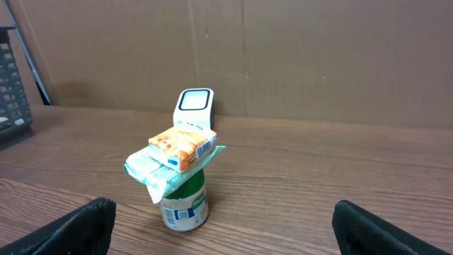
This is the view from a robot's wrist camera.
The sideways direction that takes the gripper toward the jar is left.
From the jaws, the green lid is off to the left as seen in the photo.
